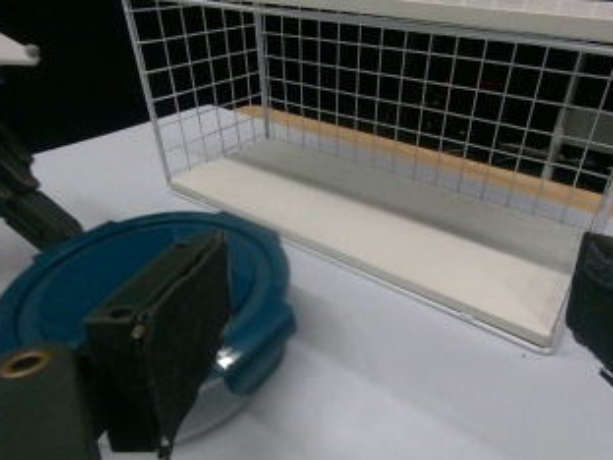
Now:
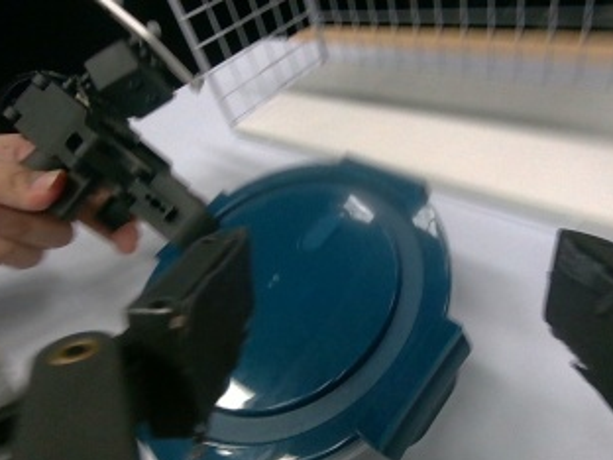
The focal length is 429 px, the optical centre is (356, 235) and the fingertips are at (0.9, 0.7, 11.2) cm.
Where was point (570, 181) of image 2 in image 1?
[468, 278]
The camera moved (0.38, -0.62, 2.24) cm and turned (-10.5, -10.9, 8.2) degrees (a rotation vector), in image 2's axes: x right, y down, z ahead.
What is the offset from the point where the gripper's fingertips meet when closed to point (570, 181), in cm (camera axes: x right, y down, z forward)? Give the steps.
Match in image 1: (468, 278)
Lens distortion: small
Corrected for the turn = (468, 278) rotated by (10.5, 10.9, -8.2) degrees = (561, 176)
Parallax in x = 561 − 570 = -9 px, too small to triangulate
Depth ≈ 27.8 cm
Right of the camera = (x − centre x) × depth ÷ focal length = (570 − 356) × 27.8 ÷ 429 = 13.9 cm
Down from the camera = (y − centre y) × depth ÷ focal length = (181 − 235) × 27.8 ÷ 429 = -3.5 cm
From the fingertips = (right, down, depth) − fingertips = (13.9, -3.5, 27.8) − (0.9, 0.7, 11.2) = (13.0, -4.2, 16.6) cm
Would the fingertips close on that exact spot? no
